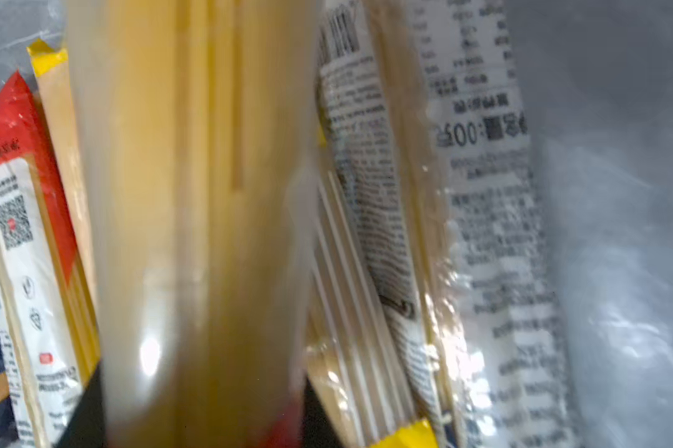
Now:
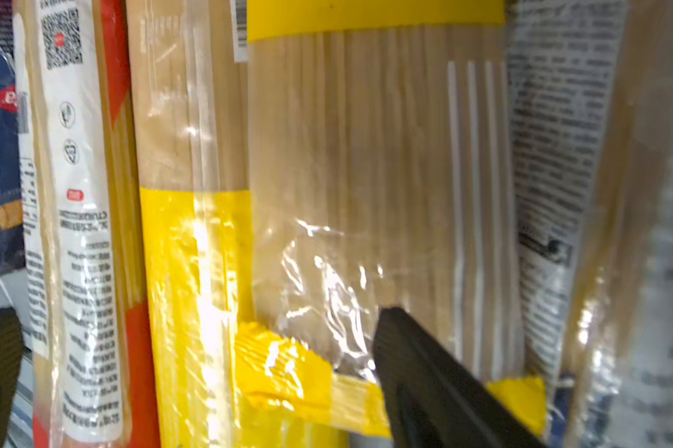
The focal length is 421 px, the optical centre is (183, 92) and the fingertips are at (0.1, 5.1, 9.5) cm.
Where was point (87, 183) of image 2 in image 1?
[53, 345]
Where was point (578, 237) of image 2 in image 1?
[414, 295]
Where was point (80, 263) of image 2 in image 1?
[60, 422]
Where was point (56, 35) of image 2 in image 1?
[8, 220]
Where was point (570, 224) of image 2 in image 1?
[406, 286]
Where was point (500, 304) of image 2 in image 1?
[377, 365]
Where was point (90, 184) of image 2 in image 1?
[56, 345]
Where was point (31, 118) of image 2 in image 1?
[1, 294]
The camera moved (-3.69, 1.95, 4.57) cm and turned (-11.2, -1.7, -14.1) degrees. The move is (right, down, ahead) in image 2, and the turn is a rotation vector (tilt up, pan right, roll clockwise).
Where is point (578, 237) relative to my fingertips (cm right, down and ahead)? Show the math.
Match in image 1: (414, 295)
Lens distortion: small
Corrected for the turn = (414, 295) rotated by (11.2, 1.7, 14.1) degrees = (367, 251)
Parallax in x = 367 - 578 = -211 px
Pixels from centre = 367 - 183 = 184 px
Depth = (focal length × move right - pixels from centre × move ahead) / parallax = (421 × (-3.69) - 184 × 4.57) / (-211) = (-1553.49 - 840.88) / (-211) = -2394.37 / (-211) = 11.3 cm
Right of the camera ≈ 10.6 cm
Down from the camera ≈ 3.7 cm
From the fingertips = (right, down, depth) - fingertips = (10.6, 3.7, 11.3) - (0.1, 5.1, 9.5) = (10.5, -1.4, 1.8) cm
Between the fingers? no
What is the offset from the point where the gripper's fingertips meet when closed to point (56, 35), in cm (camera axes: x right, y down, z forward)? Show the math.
Match in image 1: (8, 220)
Lens distortion: small, but non-square pixels can throw off triangulation
Depth ≈ 18.6 cm
Right of the camera = (x - centre x) × depth / focal length = (56 - 183) × 18.6 / 421 = -5.6 cm
Down from the camera = (y - centre y) × depth / focal length = (35 - 92) × 18.6 / 421 = -2.5 cm
From the fingertips = (right, down, depth) - fingertips = (-5.6, -2.5, 18.6) - (0.1, 5.1, 9.5) = (-5.7, -7.6, 9.1) cm
Between the fingers? no
